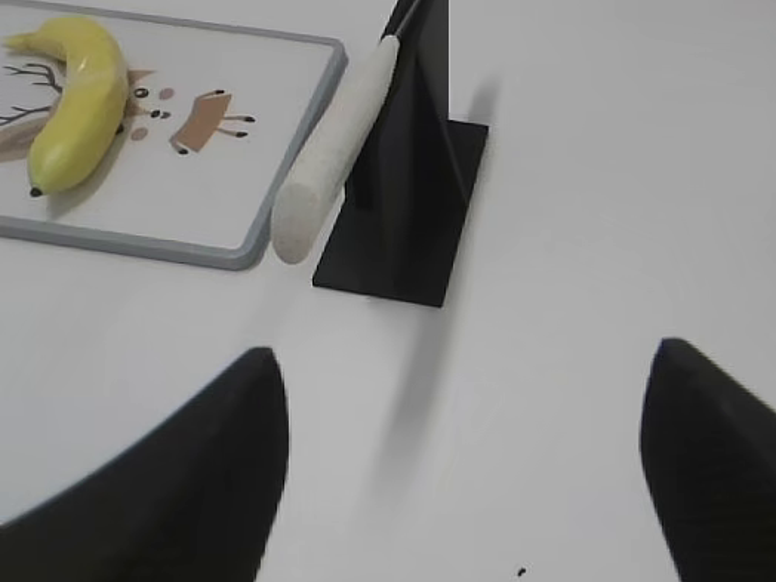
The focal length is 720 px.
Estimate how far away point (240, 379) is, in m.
0.104
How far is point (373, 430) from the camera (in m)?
0.375
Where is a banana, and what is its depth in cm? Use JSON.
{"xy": [77, 136], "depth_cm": 45.1}
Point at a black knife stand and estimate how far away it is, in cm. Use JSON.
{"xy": [409, 185], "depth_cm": 41.1}
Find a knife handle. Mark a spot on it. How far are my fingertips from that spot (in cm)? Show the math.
Where the fingertips would meet: at (469, 403), depth ≈ 12.1 cm
Knife handle: at (323, 163), depth ≈ 28.4 cm
Forward = object depth − fingertip depth = 28.4 − 12.1 = 16.3 cm
Right of the fingertips ≈ -5.9 cm
Down from the fingertips ≈ -6.0 cm
Total distance = √(forward² + right² + down²) = √(16.3² + (-5.9)² + (-6.0)²) = 18.3 cm
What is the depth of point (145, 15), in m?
0.579
